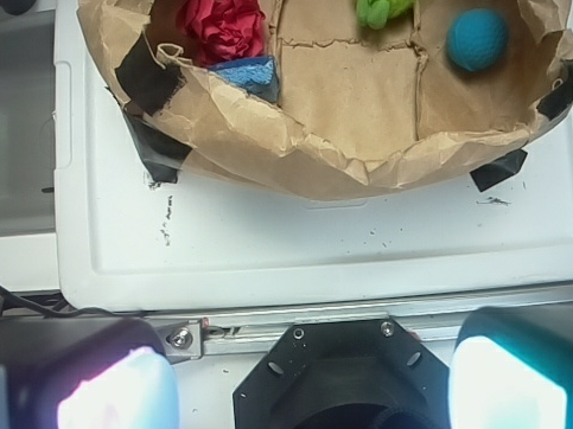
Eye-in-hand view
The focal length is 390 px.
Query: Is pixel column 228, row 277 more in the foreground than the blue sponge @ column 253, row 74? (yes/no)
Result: No.
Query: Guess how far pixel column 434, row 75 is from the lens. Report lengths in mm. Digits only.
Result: 281
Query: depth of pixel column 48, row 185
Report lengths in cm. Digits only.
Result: 31.6
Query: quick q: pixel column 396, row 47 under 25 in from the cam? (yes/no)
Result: Yes.
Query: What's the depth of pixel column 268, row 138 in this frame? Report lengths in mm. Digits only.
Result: 165
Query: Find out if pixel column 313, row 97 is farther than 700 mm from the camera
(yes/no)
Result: No.
